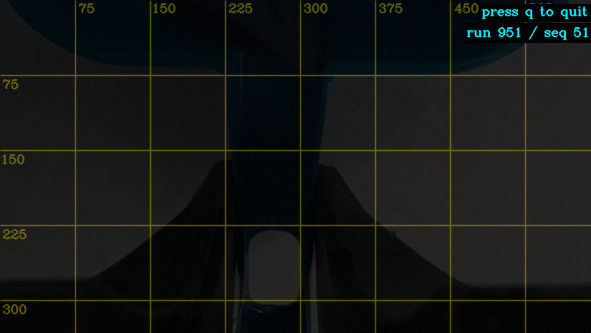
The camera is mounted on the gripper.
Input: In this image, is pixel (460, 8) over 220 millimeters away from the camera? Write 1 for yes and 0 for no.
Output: 0
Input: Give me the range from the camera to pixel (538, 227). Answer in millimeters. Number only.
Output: 166
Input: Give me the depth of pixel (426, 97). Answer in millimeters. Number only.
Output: 146
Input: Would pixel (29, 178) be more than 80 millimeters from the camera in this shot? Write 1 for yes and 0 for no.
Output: 1
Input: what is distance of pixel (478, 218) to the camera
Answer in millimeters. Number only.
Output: 165
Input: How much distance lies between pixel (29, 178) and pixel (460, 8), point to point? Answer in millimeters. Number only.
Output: 122
